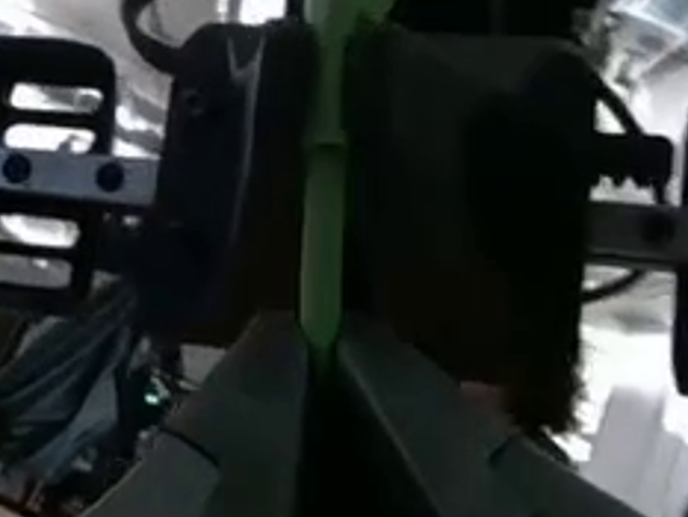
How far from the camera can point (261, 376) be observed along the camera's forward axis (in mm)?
86

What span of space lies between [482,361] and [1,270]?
0.345ft

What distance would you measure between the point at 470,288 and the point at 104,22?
15.142 ft

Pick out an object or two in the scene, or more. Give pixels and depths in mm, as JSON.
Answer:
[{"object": "green stem", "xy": [323, 249], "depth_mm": 107}]

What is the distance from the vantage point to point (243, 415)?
0.078 m

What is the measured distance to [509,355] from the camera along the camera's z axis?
0.502 ft

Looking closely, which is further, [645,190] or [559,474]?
[645,190]

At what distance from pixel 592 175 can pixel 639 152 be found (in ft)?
0.075

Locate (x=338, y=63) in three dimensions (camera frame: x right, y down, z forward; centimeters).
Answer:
(-0.1, -2.2, 10.7)

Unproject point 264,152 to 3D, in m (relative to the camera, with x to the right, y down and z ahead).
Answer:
(-0.010, -0.013, 0.114)

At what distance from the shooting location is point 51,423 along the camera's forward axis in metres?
1.971

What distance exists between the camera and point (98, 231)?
0.623 ft

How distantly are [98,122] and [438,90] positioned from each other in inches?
3.84

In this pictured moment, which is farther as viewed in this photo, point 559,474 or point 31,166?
point 31,166

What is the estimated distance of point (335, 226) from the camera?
0.108 meters

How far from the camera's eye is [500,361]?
0.495ft

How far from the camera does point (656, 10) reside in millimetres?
2435

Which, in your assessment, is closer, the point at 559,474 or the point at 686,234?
the point at 559,474
